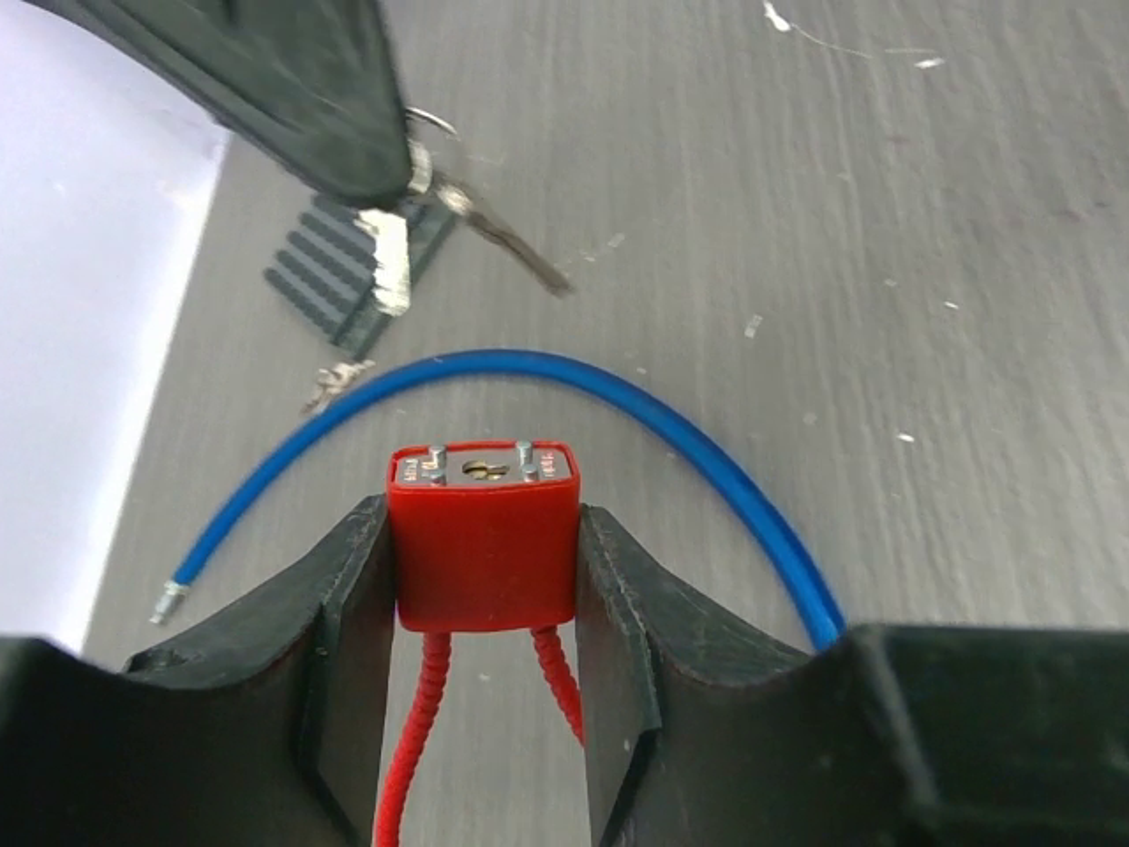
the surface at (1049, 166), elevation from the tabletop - 0 centimeters
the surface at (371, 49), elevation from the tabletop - 21 centimeters
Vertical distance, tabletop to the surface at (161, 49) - 23 centimeters
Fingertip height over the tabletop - 15 centimeters
